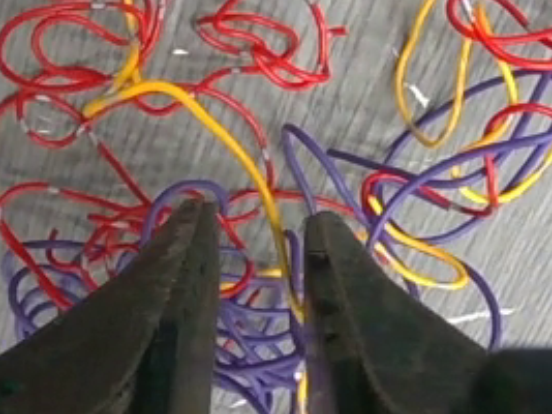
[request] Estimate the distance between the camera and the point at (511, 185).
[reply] Around 22.7 cm.
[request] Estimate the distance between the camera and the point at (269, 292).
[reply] Around 22.4 cm.
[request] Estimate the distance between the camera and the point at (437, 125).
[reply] Around 21.5 cm.
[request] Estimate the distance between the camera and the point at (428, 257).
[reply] Around 23.4 cm.
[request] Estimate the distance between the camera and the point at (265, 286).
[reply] Around 22.4 cm.
